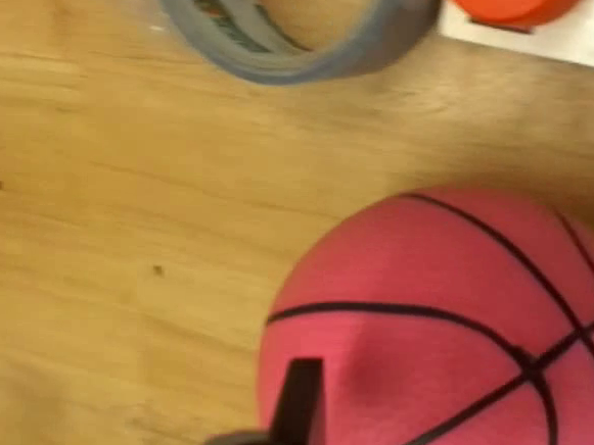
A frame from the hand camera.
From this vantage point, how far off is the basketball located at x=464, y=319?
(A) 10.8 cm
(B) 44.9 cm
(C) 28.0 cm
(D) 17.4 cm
D
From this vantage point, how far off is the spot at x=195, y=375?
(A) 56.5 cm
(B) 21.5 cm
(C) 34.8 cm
C
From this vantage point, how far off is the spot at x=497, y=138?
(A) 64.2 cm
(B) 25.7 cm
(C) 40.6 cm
B
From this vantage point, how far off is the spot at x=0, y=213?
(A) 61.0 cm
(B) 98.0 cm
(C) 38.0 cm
C
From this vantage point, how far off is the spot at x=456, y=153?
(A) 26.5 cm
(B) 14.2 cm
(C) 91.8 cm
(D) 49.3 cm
A
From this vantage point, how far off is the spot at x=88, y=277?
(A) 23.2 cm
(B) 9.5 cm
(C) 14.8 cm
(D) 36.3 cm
D
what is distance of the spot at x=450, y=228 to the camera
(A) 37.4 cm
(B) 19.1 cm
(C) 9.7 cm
B
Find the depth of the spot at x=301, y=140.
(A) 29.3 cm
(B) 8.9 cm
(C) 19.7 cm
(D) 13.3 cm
A
